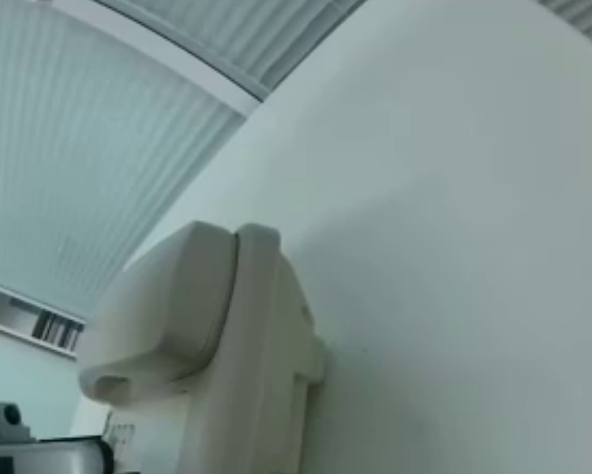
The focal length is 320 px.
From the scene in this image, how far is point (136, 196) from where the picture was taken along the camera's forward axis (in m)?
0.603

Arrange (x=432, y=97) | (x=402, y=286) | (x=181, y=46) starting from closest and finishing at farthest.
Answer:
(x=402, y=286), (x=432, y=97), (x=181, y=46)

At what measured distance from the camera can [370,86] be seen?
25.8cm

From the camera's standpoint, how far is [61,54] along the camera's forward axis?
1.277 feet

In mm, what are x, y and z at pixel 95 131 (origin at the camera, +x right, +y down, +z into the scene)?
(-331, -199, 494)

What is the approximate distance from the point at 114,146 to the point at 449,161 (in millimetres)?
537

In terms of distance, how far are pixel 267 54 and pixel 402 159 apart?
0.330 meters

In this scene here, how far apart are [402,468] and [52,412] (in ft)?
6.922

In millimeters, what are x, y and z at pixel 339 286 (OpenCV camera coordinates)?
(26, 28, 191)

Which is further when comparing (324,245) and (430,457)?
(324,245)

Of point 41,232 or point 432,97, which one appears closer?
point 432,97

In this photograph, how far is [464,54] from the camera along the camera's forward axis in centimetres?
19.8

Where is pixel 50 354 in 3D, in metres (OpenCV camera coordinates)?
(-1.475, 0.676, 1.501)

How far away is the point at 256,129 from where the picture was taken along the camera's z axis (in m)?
0.401

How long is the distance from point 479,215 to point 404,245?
0.129 ft

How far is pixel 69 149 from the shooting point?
1.670 feet

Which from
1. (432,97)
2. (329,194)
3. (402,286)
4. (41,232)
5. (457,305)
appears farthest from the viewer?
(41,232)

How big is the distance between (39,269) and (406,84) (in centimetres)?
101.1

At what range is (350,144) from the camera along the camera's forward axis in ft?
0.805

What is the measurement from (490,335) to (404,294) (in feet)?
0.150

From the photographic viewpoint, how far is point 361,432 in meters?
0.134

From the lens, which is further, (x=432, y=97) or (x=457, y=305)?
(x=432, y=97)

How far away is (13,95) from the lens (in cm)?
41.4
